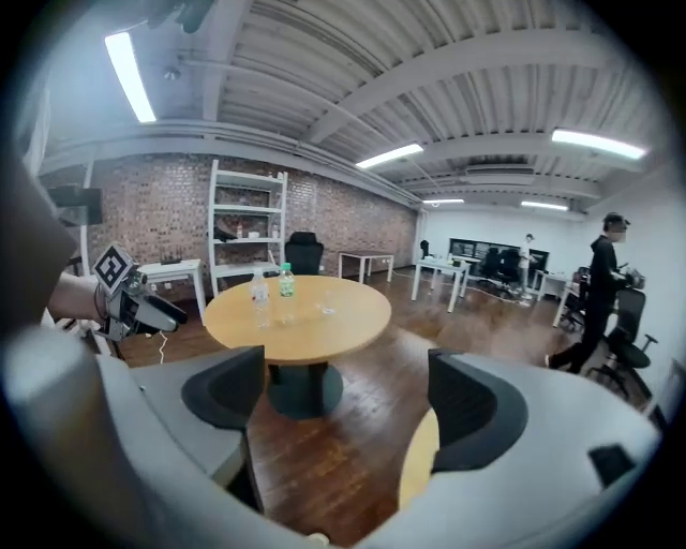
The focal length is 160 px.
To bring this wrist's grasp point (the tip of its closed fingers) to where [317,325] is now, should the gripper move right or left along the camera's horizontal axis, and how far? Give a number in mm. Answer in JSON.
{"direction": "left", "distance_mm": 97}

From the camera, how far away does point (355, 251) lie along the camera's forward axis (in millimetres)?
3926

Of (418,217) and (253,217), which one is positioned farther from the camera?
(418,217)

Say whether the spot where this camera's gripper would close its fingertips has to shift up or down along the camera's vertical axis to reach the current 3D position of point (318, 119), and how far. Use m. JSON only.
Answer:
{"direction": "up", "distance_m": 2.202}

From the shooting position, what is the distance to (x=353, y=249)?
397.8cm

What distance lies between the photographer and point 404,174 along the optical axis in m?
3.74

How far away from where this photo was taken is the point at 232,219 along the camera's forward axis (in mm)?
2122

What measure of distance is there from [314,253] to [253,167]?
181.5 cm

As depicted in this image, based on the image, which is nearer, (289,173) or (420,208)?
(289,173)

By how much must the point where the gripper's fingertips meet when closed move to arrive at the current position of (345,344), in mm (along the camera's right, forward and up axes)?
(17, 424, -214)

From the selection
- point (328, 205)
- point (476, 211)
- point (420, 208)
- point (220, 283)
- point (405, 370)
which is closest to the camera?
point (405, 370)

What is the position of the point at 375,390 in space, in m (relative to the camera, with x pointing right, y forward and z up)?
(0.273, 1.138, -1.021)

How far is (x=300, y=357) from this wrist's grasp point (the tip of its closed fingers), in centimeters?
43.2

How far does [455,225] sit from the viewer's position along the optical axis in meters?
4.64

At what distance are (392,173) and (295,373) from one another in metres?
4.56

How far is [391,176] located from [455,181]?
164.5cm

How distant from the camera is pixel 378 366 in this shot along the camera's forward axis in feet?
4.63

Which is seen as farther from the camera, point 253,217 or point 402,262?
point 402,262

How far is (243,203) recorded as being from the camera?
2.16 m

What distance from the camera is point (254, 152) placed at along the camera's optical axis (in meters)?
2.02

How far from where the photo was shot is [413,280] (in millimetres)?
4229

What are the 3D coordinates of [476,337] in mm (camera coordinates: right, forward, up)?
(1797, 1703, -931)

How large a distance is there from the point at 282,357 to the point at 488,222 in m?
5.89

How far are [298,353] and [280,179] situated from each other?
7.458 feet

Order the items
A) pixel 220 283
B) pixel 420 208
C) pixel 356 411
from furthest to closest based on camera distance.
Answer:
pixel 420 208
pixel 220 283
pixel 356 411

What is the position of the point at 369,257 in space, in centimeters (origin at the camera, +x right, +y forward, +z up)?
(57.1, 344.2, 22.2)

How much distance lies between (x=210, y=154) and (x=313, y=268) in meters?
2.33
